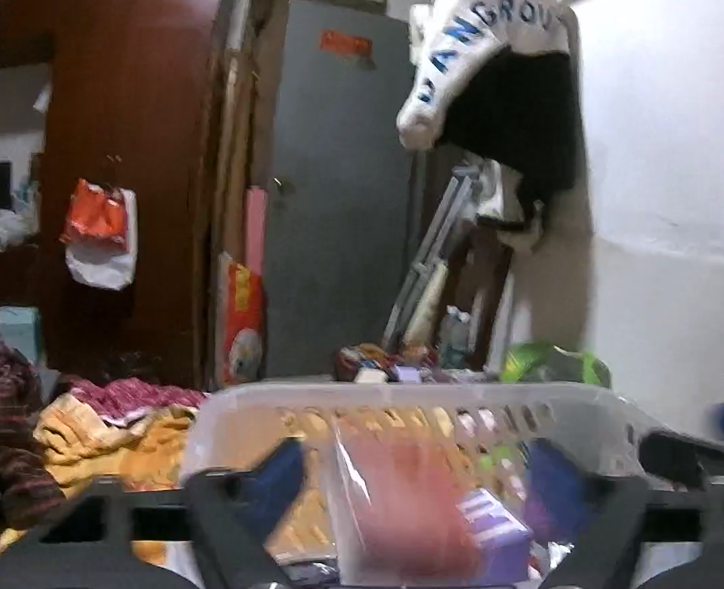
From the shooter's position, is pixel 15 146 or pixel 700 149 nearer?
pixel 700 149

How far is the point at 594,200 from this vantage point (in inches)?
44.90

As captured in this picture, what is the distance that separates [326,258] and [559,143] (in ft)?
5.28

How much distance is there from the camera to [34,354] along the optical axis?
1940mm

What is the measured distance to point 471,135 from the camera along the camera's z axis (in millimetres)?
1134

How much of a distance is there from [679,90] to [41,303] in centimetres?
251.0

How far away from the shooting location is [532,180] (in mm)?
1206

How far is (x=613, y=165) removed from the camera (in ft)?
3.51

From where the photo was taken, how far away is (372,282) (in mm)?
2694

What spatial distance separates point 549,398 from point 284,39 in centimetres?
252.0

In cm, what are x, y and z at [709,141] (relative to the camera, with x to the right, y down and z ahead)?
(65.4, -31.3, 76.8)

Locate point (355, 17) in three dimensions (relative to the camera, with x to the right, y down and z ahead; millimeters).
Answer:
(-68, -1479, 2398)

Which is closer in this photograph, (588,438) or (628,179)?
(588,438)

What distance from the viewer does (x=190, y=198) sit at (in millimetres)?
2117

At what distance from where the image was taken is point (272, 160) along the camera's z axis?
97.15 inches

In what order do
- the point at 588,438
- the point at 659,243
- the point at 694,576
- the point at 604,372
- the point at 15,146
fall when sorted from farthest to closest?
1. the point at 15,146
2. the point at 659,243
3. the point at 604,372
4. the point at 588,438
5. the point at 694,576

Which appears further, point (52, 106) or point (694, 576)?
point (52, 106)

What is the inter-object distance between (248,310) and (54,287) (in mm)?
978

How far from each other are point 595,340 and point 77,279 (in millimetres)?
2040

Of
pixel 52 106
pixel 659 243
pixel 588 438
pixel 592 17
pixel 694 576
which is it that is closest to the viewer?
pixel 694 576

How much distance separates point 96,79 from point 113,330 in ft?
3.78

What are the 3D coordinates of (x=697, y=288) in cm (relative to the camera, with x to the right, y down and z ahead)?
(63.1, -2.3, 80.2)

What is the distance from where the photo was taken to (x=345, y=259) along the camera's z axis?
104.13 inches
